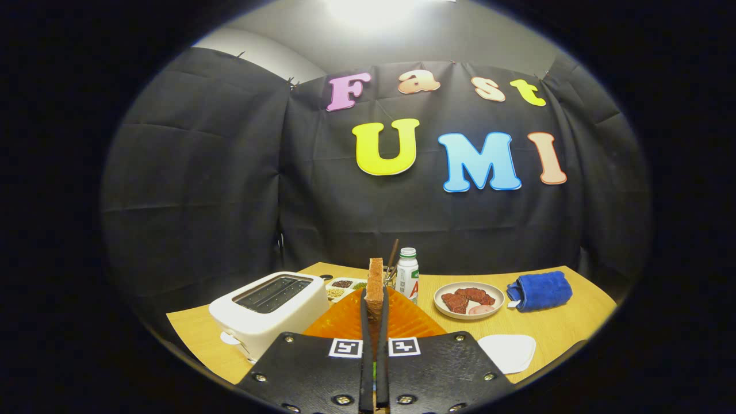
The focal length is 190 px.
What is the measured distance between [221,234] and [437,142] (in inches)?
41.88

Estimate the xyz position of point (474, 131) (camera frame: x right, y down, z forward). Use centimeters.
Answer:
(43.9, -38.9, 65.0)

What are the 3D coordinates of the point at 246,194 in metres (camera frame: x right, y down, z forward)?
(-0.618, -0.087, 0.743)

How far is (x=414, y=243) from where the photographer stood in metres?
0.727

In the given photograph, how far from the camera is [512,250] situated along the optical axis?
1.938ft

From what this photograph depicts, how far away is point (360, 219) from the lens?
31.54 inches

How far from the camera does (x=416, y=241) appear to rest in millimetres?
726

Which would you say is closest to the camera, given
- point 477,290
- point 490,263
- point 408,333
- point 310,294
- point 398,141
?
point 408,333

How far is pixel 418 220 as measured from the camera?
72.6cm

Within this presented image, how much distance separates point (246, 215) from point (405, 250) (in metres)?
0.770

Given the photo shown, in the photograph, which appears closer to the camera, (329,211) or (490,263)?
(490,263)

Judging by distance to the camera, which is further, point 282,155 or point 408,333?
point 282,155

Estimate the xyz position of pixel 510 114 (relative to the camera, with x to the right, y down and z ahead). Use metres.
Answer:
(0.662, -0.527, 0.578)

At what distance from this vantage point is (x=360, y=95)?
839 millimetres

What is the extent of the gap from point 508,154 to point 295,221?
108.5 centimetres

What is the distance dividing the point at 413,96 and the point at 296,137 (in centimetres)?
67.6

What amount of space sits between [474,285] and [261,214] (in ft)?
3.245

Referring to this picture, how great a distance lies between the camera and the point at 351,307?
10.4 cm

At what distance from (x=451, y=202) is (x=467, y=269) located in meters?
0.327

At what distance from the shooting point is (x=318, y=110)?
2.934ft

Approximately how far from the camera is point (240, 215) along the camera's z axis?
0.715m

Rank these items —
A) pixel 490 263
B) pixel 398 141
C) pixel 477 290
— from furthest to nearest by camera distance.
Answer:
pixel 398 141 > pixel 490 263 > pixel 477 290

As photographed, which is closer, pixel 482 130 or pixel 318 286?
pixel 318 286
